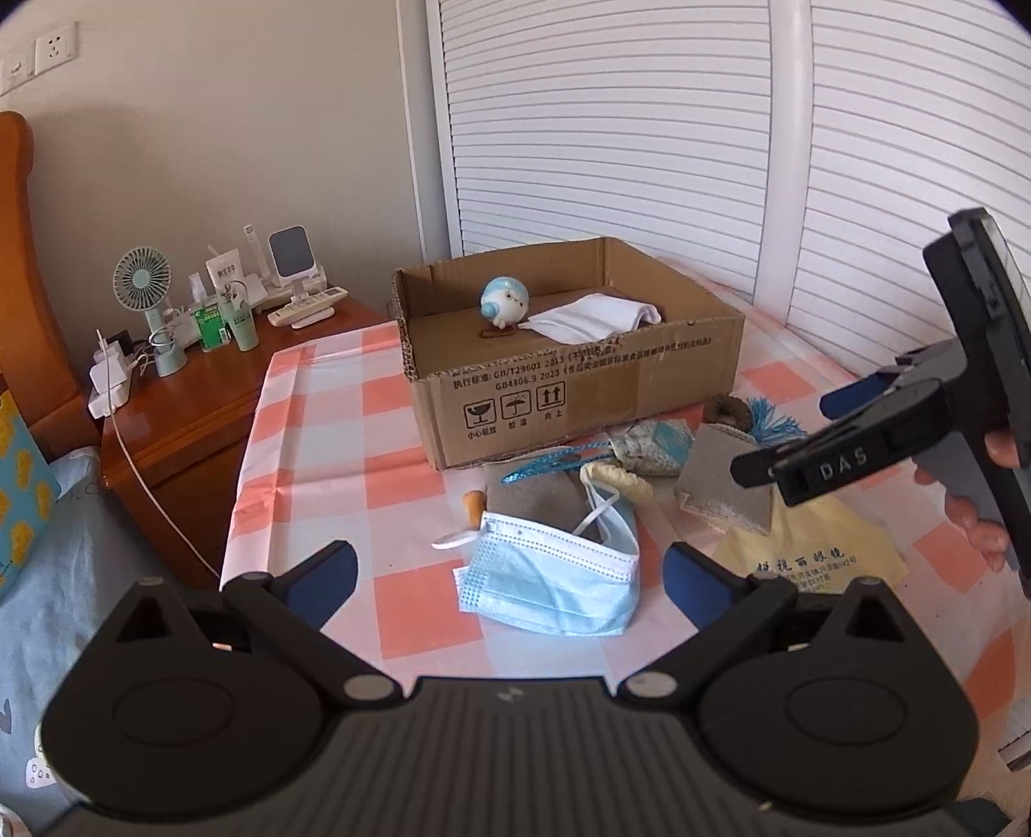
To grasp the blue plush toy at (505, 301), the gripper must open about 4.6 cm.
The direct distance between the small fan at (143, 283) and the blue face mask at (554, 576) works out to 72.4 cm.
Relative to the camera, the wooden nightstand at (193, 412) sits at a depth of 52.4 cm.
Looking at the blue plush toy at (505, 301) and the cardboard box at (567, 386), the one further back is the blue plush toy.
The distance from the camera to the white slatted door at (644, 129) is 55.9 cm.
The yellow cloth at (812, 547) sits 24.4 cm from the camera.
